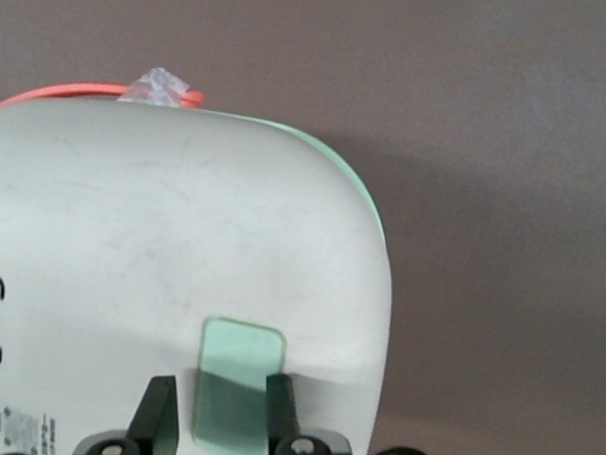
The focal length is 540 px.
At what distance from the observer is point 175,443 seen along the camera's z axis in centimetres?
14.8

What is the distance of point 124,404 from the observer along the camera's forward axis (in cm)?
17.5

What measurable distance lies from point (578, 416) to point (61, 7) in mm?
447

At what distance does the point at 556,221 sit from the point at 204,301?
0.276 m

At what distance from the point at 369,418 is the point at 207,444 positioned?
0.050m

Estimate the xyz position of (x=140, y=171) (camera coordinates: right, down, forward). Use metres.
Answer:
(-0.052, -0.018, 0.168)

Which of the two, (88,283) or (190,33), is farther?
(190,33)

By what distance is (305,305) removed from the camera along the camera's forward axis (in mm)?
156

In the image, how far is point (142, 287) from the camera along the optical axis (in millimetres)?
168

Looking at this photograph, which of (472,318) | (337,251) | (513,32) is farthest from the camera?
(472,318)

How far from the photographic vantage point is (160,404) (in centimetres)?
13.4

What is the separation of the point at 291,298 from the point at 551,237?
10.29 inches

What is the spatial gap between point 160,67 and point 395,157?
0.168 meters

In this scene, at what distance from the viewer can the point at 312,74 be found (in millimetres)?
346

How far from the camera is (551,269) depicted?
1.192 ft

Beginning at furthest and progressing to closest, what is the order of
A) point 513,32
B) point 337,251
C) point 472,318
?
point 472,318 > point 513,32 > point 337,251

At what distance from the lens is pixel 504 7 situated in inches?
13.22

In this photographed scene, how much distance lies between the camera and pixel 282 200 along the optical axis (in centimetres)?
15.6

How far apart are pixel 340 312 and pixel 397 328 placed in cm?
23.0

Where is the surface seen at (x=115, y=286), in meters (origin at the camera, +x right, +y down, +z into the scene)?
(-0.061, 0.019, 0.171)

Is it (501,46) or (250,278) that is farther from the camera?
(501,46)

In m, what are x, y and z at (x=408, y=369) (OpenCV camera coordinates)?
(0.072, 0.098, 0.379)

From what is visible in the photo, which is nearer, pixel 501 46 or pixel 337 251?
pixel 337 251
